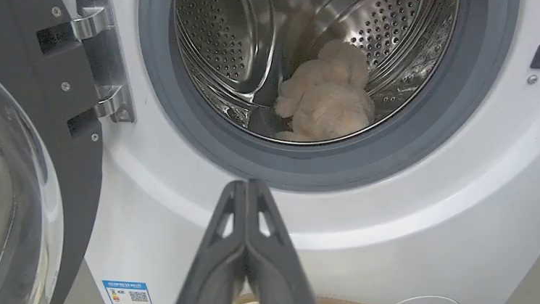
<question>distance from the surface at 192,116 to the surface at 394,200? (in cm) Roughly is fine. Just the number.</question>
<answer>26</answer>
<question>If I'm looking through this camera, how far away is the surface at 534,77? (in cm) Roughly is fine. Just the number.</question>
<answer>34</answer>
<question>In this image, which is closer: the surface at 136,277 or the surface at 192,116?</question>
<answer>surface at 192,116</answer>
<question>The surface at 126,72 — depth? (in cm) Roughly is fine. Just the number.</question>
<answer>35</answer>
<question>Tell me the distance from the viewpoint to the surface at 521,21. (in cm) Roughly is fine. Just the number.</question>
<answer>32</answer>
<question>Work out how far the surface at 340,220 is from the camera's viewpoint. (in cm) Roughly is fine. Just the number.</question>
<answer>45</answer>
